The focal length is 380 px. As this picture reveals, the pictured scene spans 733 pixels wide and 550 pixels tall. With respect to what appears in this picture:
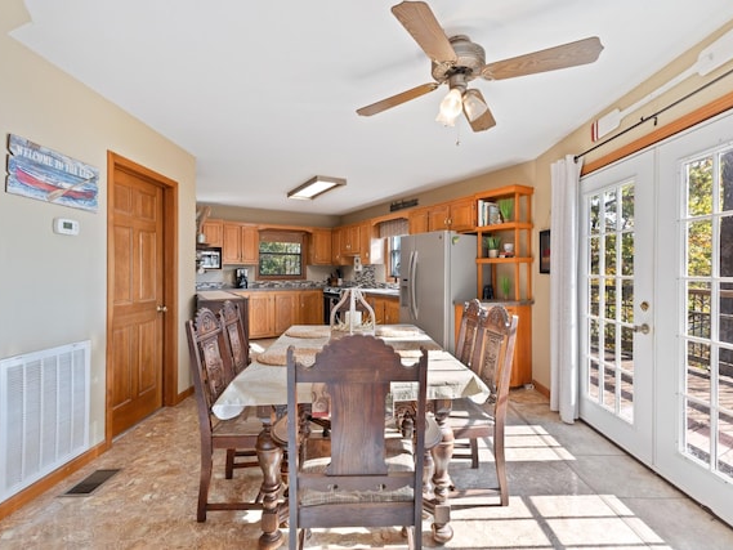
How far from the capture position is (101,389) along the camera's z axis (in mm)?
2625

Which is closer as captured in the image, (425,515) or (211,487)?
(425,515)

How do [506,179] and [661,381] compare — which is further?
[506,179]

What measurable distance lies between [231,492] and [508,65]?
8.64 feet

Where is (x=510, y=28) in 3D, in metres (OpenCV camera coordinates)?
(0.70, -1.19, 1.85)

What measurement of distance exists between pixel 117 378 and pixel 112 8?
95.6 inches

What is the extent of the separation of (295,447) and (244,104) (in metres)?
2.37

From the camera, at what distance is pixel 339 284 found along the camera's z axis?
25.2 feet

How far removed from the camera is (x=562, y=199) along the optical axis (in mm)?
3220

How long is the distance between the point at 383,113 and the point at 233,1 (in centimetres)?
137

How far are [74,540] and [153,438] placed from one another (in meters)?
1.11

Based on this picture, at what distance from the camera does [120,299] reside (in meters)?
2.95

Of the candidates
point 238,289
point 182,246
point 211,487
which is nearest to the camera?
point 211,487

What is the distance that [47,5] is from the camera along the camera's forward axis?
175cm

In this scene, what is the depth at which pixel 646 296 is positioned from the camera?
2.38 meters

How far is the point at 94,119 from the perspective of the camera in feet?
8.41

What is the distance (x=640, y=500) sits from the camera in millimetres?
2032

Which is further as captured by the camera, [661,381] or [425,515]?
[661,381]

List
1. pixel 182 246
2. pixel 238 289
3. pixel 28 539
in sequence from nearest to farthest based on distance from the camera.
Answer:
pixel 28 539
pixel 182 246
pixel 238 289

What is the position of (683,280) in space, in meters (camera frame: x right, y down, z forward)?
(1.74, 0.03, 2.09)

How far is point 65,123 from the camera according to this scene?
91.7 inches

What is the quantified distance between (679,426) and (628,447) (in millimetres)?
524

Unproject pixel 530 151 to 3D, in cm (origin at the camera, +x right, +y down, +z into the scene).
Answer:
(161, -122, 376)
